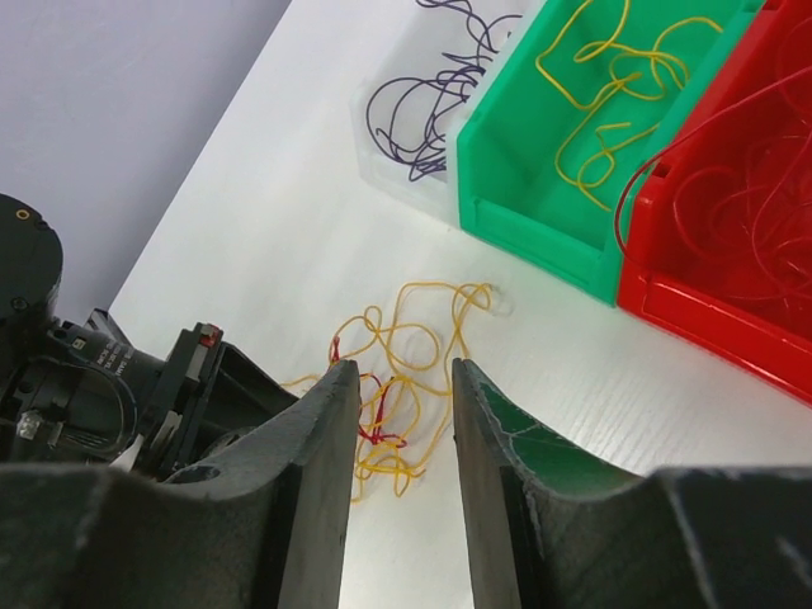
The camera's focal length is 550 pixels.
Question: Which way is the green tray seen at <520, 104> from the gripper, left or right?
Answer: right

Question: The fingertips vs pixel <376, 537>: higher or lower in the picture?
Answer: higher

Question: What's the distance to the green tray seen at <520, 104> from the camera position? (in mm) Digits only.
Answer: 336

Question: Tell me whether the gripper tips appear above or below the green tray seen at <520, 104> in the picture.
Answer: below

